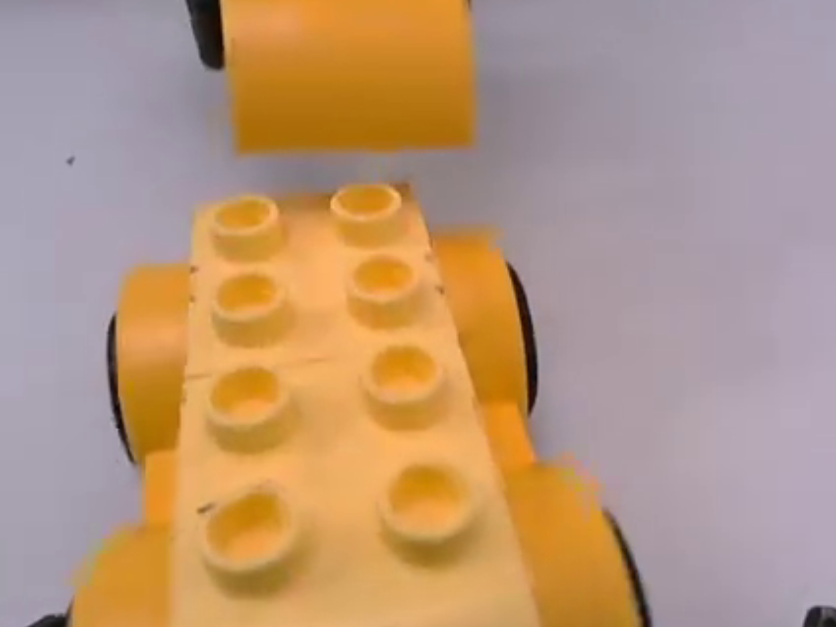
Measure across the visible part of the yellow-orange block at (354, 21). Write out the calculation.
True span ≈ 3.2 cm
Endpoints: (223, 24), (469, 20)
Apparent span = √((469 - 223)² + (24 - 20)²) = 246 px
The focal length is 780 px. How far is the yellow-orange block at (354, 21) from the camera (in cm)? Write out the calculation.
Depth = focal length × true span / apparent span = 780 × 3.2 / 246 = 10.1 cm
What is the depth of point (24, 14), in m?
0.26
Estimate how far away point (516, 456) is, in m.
0.09
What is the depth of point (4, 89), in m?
0.22
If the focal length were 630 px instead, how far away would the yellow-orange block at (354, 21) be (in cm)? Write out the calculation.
Depth = focal length × true span / apparent span = 630 × 3.2 / 246 = 8.2 cm
